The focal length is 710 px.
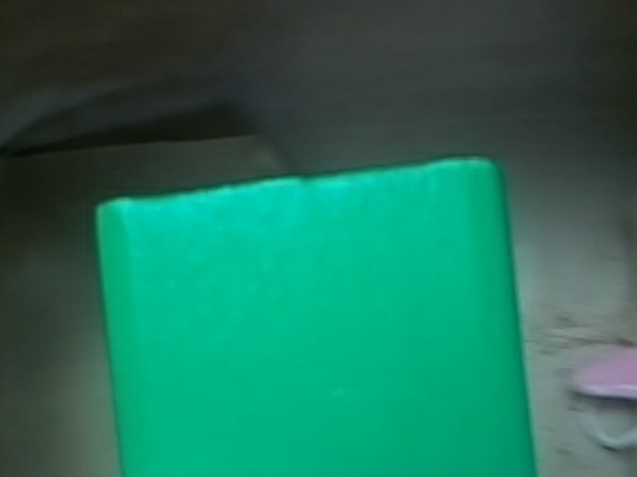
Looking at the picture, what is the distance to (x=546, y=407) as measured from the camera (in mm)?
189

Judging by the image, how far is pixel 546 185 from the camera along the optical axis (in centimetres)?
20.4

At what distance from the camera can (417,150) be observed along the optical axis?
0.218 meters

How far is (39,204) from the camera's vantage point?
0.237 meters

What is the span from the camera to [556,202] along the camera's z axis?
0.202m

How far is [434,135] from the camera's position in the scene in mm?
216
